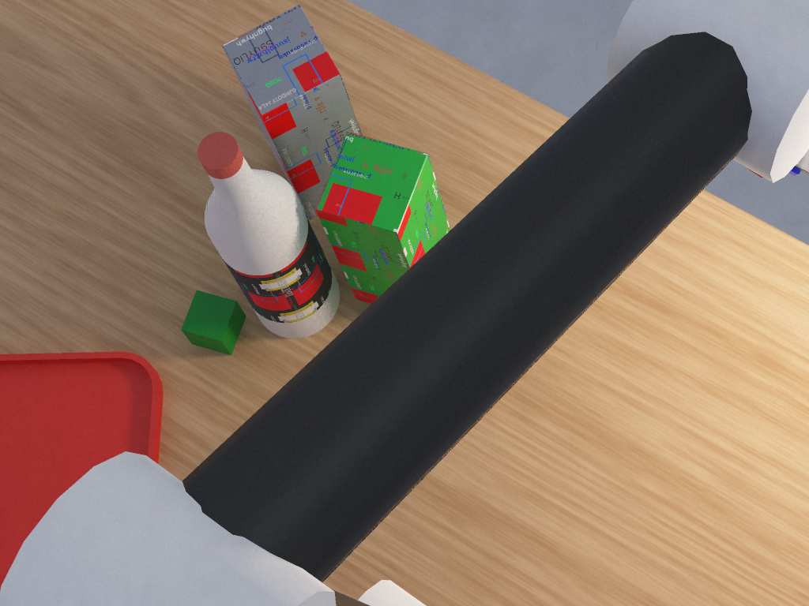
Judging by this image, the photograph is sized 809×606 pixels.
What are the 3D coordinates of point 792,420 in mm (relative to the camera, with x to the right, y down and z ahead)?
(319, 97, 1487)

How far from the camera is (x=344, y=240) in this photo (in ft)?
4.725

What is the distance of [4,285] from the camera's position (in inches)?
64.17

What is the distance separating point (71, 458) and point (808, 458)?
0.622 m

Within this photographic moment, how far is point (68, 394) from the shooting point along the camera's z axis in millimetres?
1580

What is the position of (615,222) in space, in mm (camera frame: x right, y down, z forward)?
(104, -39, 891)

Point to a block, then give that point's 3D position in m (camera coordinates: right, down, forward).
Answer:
(213,322), at (-0.163, 0.017, 1.548)

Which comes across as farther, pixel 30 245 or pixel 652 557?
pixel 30 245

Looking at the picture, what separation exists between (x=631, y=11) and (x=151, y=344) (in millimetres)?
733

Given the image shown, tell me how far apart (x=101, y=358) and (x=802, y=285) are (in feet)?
1.986

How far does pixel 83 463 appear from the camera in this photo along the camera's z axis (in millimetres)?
1556

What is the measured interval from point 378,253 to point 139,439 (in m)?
0.284

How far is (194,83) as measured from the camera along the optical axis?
5.501 ft

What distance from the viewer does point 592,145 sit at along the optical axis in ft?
2.967

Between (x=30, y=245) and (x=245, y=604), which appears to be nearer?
(x=245, y=604)

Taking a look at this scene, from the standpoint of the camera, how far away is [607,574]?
57.62 inches

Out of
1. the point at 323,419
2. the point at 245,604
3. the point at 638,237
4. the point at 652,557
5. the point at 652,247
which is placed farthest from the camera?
the point at 652,247

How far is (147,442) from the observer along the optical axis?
5.100 ft
